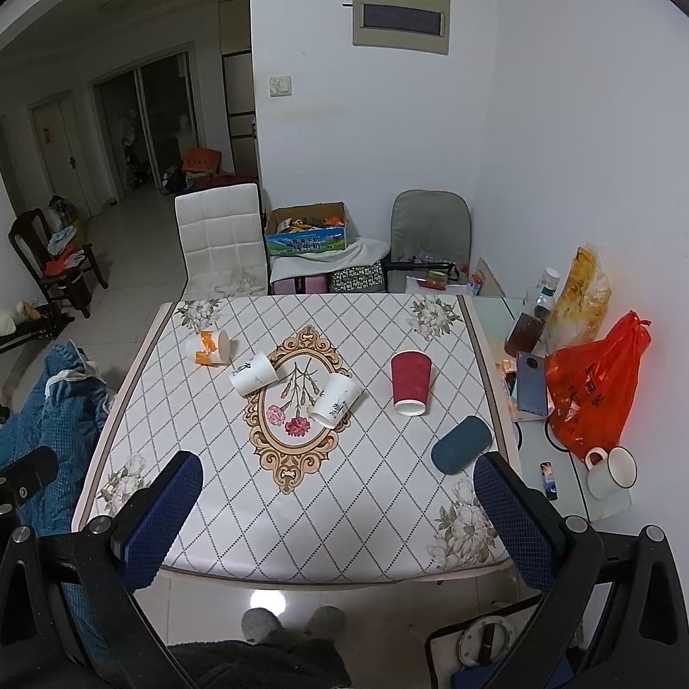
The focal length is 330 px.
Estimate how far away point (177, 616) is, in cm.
86.8
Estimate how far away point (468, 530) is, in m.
0.497
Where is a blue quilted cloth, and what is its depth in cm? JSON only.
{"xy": [68, 422], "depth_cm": 84.9}
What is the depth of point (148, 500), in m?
0.077
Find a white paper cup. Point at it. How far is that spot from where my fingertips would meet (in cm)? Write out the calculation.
Where the fingertips would meet: pixel (340, 450), depth: about 12.9 cm
White paper cup: pixel (335, 400), depth: about 61.4 cm
Ahead = object depth - fingertip depth = 61.4 - 12.9 = 48.5 cm
Right of the fingertips: about -0.5 cm
Down from the fingertips: about 4.0 cm
Distance = sqrt(ahead^2 + right^2 + down^2) = sqrt(48.5^2 + (-0.5)^2 + 4.0^2) = 48.7 cm
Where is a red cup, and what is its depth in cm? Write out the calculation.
Location: (409, 367)
Edges: (411, 350), (411, 416)
Size in pixels = 416 - 350 = 66 px
Actual size: about 13.5 cm
Depth = focal length * actual size / size in pixels = 330 * 13.5 / 66 = 67.5 cm
